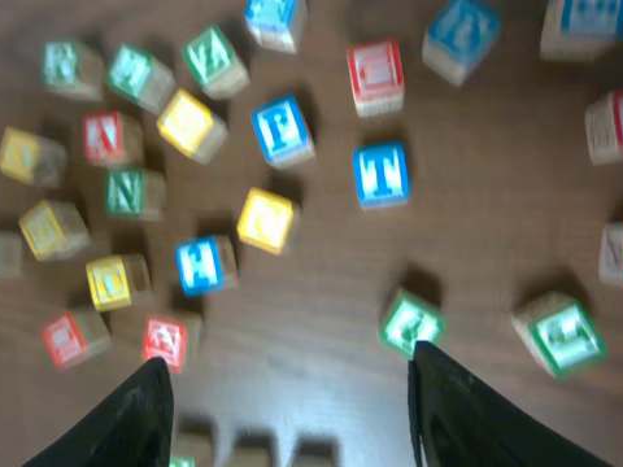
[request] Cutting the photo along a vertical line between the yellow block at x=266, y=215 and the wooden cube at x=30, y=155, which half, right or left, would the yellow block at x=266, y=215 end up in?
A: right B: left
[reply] A
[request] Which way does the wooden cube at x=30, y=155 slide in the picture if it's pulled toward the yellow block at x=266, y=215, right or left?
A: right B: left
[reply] A
